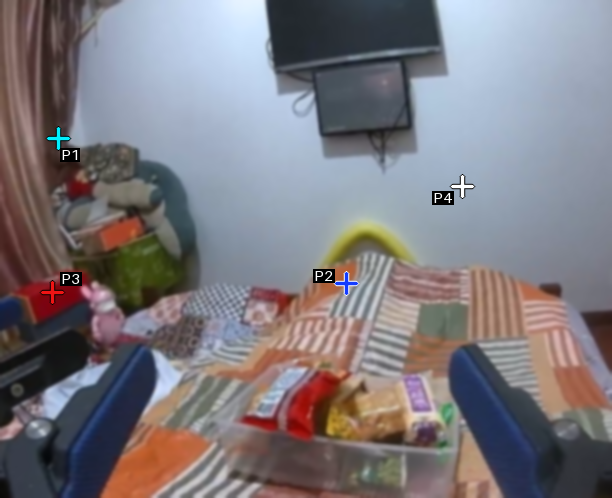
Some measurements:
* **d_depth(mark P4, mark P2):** 59.6 cm
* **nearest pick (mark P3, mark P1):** mark P3
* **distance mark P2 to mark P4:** 89.7 cm
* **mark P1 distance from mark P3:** 128.8 cm
